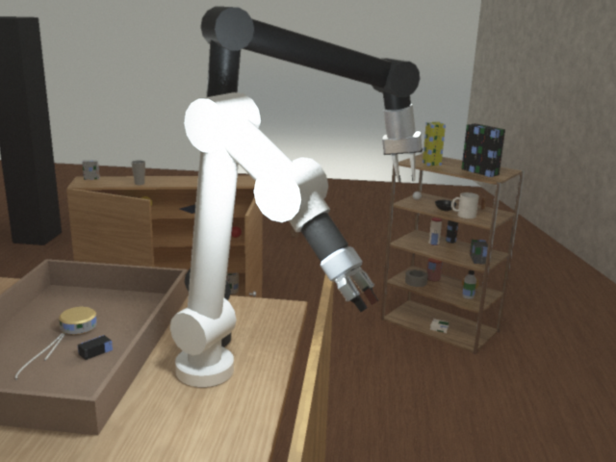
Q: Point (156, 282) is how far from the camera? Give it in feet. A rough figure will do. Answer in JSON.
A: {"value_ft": 6}
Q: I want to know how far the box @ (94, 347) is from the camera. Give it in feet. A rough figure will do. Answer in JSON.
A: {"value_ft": 5}
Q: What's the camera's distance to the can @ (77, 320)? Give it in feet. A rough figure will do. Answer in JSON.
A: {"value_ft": 5}
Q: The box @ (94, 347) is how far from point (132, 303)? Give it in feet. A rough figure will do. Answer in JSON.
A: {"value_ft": 1}
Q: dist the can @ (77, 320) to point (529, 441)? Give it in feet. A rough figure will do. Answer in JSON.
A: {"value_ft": 6}
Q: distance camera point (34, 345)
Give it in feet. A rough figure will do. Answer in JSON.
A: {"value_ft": 5}
